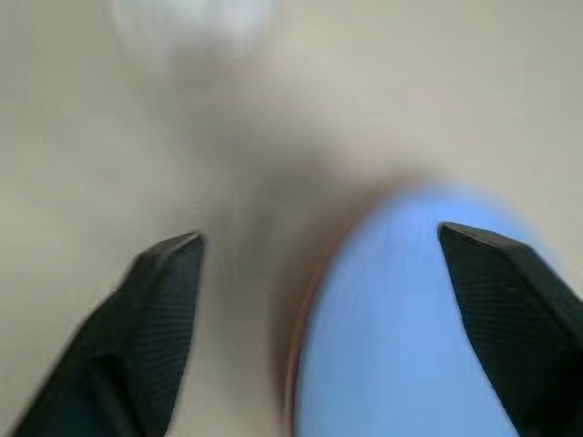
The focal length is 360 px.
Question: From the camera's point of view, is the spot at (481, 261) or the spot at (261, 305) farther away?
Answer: the spot at (261, 305)

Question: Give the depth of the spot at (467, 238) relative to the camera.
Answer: 0.085 meters

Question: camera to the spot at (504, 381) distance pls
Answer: 0.073 meters

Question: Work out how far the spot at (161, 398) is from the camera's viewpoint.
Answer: 0.068 meters

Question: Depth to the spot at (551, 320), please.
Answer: 0.060 meters

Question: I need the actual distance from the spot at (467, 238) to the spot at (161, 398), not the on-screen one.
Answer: 0.075 meters

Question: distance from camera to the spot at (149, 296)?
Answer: 0.065 meters

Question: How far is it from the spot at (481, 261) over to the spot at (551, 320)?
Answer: 0.020 meters

